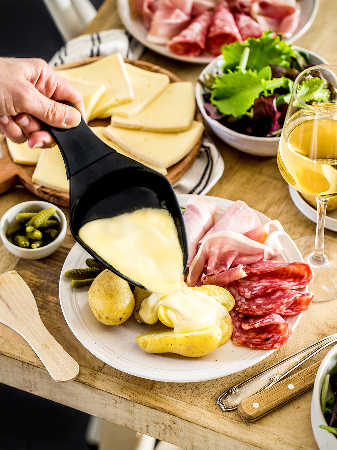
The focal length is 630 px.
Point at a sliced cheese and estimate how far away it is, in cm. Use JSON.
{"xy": [157, 143], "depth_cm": 79.8}
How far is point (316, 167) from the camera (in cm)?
59.1
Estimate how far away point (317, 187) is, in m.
0.60
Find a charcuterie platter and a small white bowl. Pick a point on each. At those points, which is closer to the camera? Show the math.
Charcuterie platter: at (127, 332), depth ≈ 62.5 cm
Small white bowl: at (238, 137), depth ≈ 75.9 cm
Depths: 62.5 < 75.9
Closer to the camera: charcuterie platter
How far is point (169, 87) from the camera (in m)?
0.86
